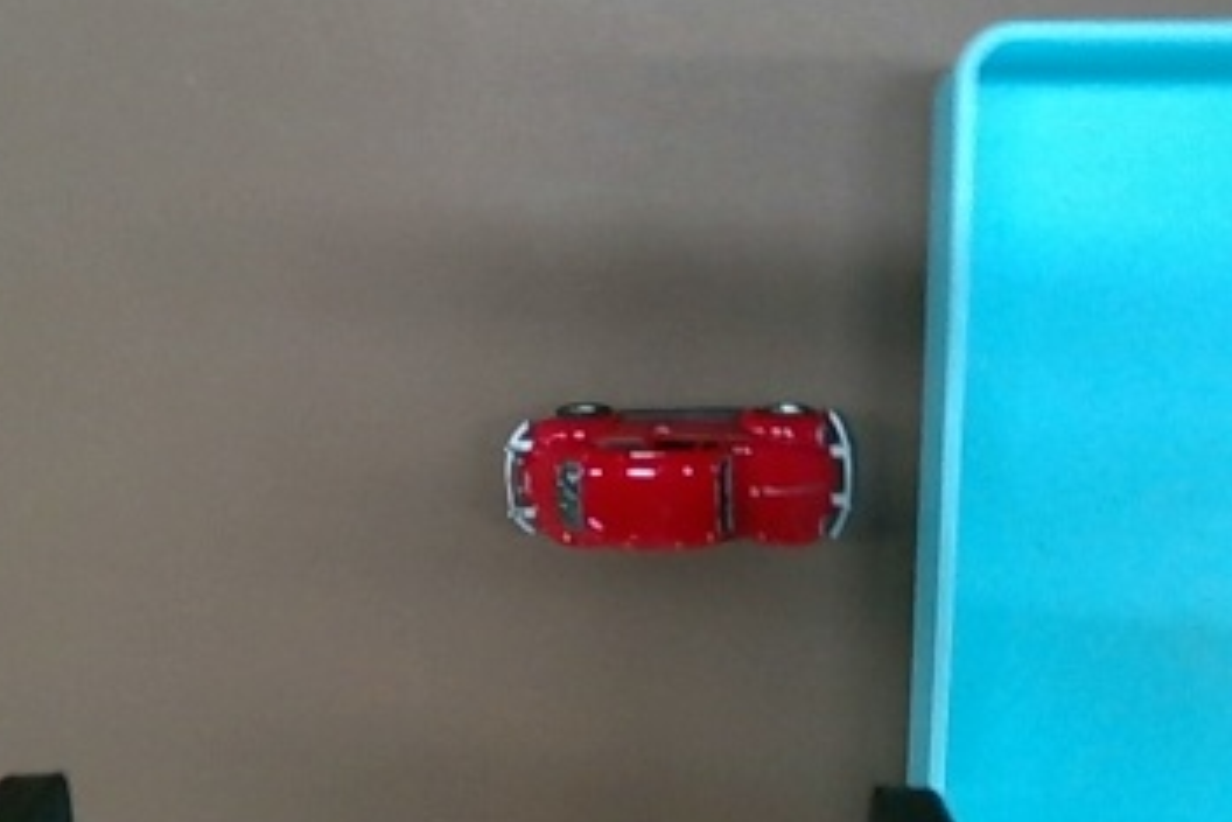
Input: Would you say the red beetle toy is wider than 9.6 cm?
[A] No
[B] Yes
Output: A
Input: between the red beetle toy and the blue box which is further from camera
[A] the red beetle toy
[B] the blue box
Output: A
